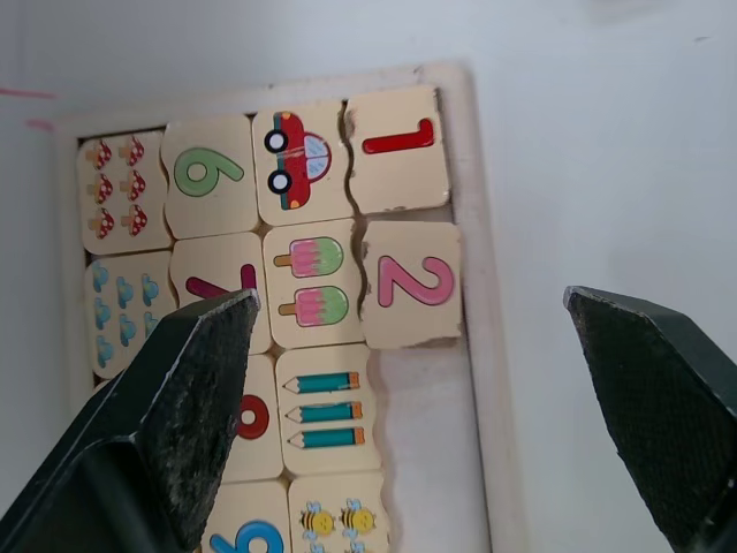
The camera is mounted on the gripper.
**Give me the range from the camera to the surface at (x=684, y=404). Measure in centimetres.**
6.6 centimeters

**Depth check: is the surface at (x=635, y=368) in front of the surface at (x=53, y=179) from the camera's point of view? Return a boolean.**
true

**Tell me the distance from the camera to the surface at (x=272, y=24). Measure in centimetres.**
14.1 centimeters

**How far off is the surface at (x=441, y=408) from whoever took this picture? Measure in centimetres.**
13.1 centimeters

